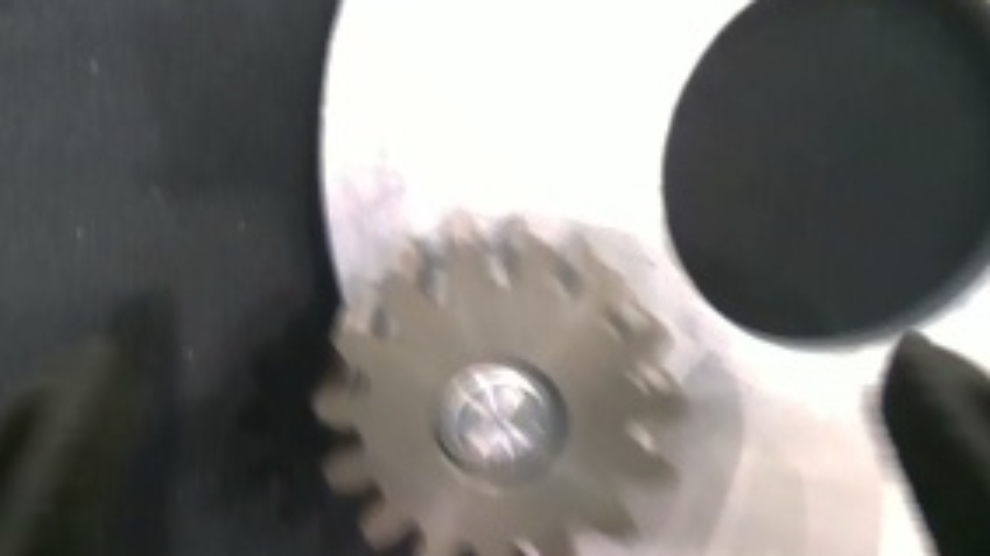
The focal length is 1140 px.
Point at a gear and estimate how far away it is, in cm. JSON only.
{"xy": [505, 396], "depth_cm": 12.7}
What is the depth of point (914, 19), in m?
0.145
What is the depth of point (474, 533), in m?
0.132
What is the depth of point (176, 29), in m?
0.150
